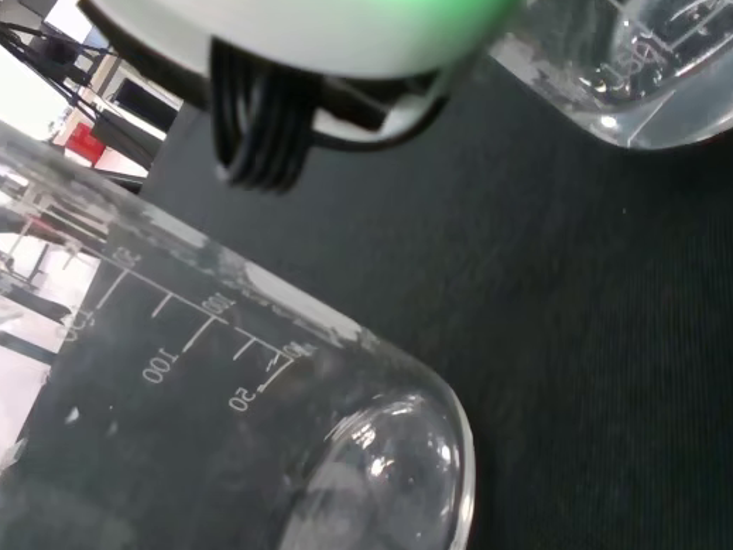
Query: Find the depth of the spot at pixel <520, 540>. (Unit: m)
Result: 0.114 metres.
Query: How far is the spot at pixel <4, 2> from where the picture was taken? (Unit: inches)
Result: 206.9 inches.
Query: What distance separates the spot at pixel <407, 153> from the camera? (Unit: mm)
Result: 224 millimetres.
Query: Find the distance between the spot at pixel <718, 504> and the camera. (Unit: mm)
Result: 93 millimetres.
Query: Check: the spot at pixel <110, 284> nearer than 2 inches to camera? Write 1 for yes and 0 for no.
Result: 0
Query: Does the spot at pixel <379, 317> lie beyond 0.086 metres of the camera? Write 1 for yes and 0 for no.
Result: 1
